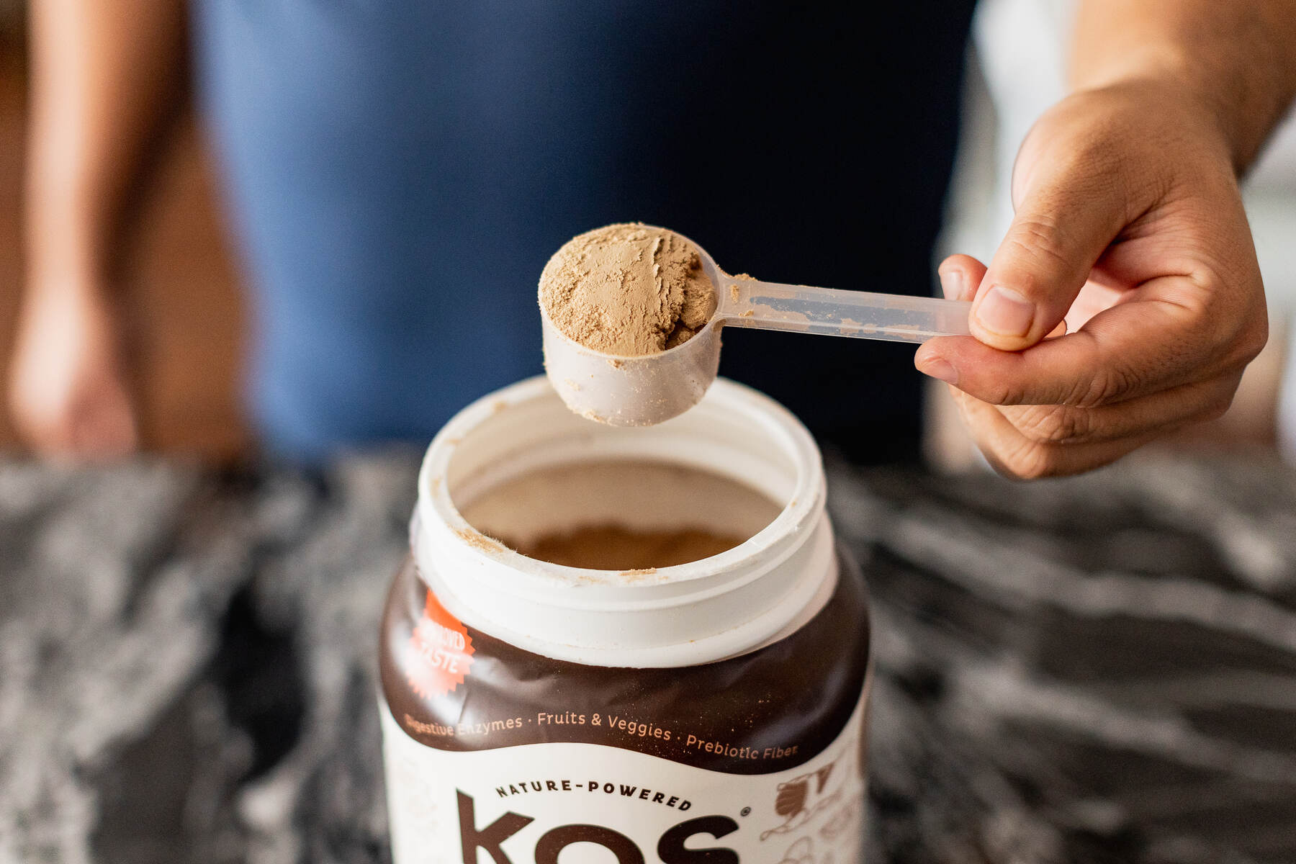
**Question:** Estimate the true distance between the brown label located at [625, 703] and the white container rim located at [628, 599]. I need it in cm. Format: JSON
**Answer:** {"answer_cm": 2.7}

**Question:** For a two-finger grasp, how wide is the plastic measuring scoop located at [700, 353]? I need it in cm. Format: JSON
**Answer:** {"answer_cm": 4.1}

**Question:** Guess how far the plastic measuring scoop located at [700, 353] is from the lens. I need it in cm. Format: JSON
**Answer:** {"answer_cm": 40.1}

**Question:** How far off is the brown label located at [625, 703] from whoever took this picture? I need it in cm. Format: JSON
**Answer:** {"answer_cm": 38.4}

**Question:** how long is the white container rim located at [628, 599] actually, not in the image
I need it in cm. Format: JSON
**Answer:** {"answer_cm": 11.0}

